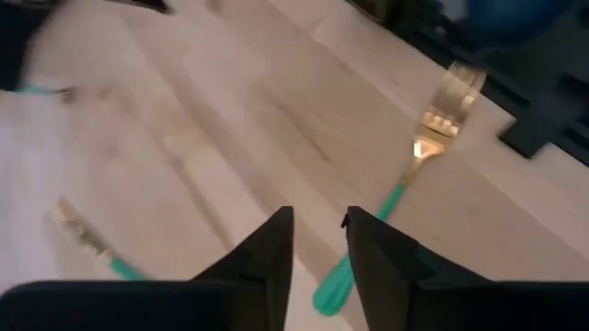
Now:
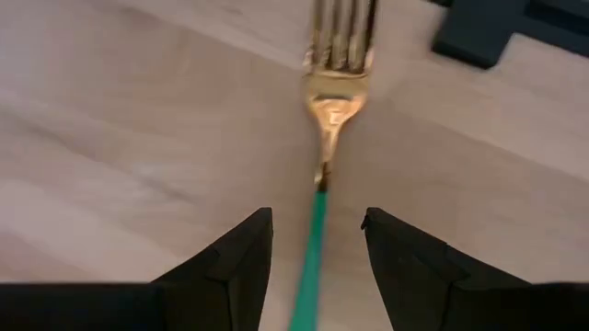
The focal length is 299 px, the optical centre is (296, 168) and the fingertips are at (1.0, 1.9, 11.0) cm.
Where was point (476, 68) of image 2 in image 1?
[521, 156]
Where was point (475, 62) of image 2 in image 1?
[521, 152]
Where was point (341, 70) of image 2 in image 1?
[440, 128]
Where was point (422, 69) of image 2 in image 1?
[488, 146]
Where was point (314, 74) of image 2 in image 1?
[424, 125]
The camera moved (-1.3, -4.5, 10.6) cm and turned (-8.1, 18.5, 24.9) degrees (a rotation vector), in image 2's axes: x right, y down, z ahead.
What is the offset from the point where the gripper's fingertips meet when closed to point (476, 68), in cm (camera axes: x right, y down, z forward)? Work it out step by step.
Match in image 1: (521, 156)
Lens distortion: small
Without the rotation = (521, 156) rotated by (8.1, -18.5, -24.9) degrees = (373, 55)
Disparity in x = 373 - 476 = -103 px
Pixels from centre = 373 - 296 = 77 px
Depth = (focal length * move right - pixels from centre * move ahead) / disparity = (299 * (-1.3) - 77 * 10.6) / (-103) = (-388.7 - 816.2) / (-103) = -1204.9 / (-103) = 11.7 cm
Right of the camera = (x - centre x) * depth / focal length = (476 - 296) * 11.7 / 299 = 7.0 cm
Down from the camera = (y - centre y) * depth / focal length = (68 - 168) * 11.7 / 299 = -3.9 cm
From the fingertips = (right, down, depth) - fingertips = (7.0, -3.9, 11.7) - (1.0, 1.9, 11.0) = (6.0, -5.8, 0.7) cm
Between the fingers? no
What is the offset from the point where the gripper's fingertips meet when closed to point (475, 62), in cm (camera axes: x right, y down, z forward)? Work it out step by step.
Match in image 1: (521, 152)
Lens distortion: small
Without the rotation = (521, 152) rotated by (8.1, -18.5, -24.9) degrees = (372, 52)
Disparity in x = 372 - 475 = -103 px
Pixels from centre = 372 - 296 = 76 px
Depth = (focal length * move right - pixels from centre * move ahead) / disparity = (299 * (-1.3) - 76 * 10.6) / (-103) = (-388.7 - 805.6) / (-103) = -1194.3 / (-103) = 11.6 cm
Right of the camera = (x - centre x) * depth / focal length = (475 - 296) * 11.6 / 299 = 6.9 cm
Down from the camera = (y - centre y) * depth / focal length = (62 - 168) * 11.6 / 299 = -4.1 cm
From the fingertips = (right, down, depth) - fingertips = (6.9, -4.1, 11.6) - (1.0, 1.9, 11.0) = (5.9, -6.0, 0.6) cm
Between the fingers? no
